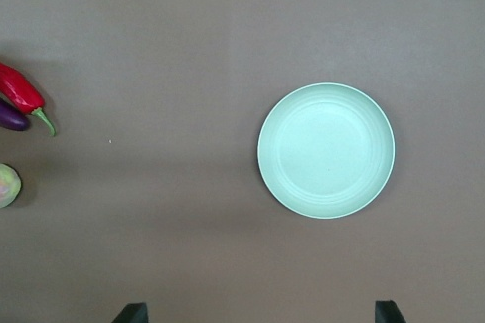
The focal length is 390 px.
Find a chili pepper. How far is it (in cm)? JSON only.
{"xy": [1, 75], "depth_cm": 61.1}
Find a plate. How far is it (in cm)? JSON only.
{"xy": [326, 139], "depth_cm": 64.8}
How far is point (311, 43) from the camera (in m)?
0.627
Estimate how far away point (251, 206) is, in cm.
67.5
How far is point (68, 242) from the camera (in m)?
0.693
